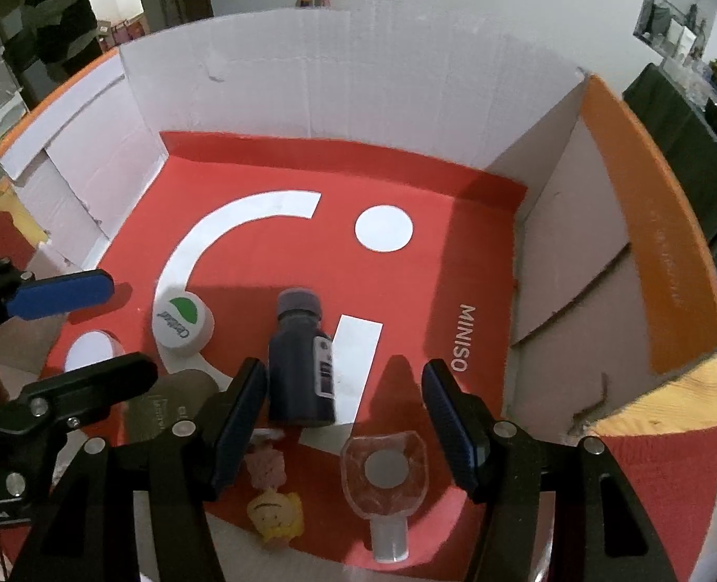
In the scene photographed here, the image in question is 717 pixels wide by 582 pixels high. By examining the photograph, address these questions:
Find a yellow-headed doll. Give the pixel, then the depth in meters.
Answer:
(273, 511), 0.094 meters

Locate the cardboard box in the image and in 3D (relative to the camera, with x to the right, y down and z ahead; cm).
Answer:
[344, 86], at (-0.6, -10.6, 14.3)

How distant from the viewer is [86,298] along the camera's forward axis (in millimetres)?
114

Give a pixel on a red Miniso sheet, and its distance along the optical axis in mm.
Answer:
(427, 274), 165 mm

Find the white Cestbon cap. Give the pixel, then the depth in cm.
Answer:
(183, 323), 13.7 cm

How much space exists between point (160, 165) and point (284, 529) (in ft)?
0.832

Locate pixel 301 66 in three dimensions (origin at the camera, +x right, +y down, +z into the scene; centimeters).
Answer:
(-2.9, -11.7, 13.7)

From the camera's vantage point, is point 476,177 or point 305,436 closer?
point 305,436

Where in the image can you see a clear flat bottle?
(386, 477)

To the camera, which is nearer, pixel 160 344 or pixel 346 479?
pixel 346 479

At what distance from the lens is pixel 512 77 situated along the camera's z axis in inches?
4.37

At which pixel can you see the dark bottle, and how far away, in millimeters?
(300, 361), 119 millimeters

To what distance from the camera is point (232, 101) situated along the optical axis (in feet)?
0.530

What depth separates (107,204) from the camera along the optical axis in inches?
6.61

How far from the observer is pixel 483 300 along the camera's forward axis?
6.18 inches

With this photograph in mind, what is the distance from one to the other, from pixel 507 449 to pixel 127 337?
0.183m

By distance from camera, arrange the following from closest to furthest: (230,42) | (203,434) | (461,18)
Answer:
(203,434) → (461,18) → (230,42)

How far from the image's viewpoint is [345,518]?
0.108 m

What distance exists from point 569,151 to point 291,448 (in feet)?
0.619

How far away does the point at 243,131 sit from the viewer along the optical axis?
18.1cm

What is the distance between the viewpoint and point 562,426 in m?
0.089

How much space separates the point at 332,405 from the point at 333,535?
0.058 metres

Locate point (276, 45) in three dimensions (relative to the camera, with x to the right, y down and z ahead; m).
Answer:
(-0.041, -0.128, 0.127)
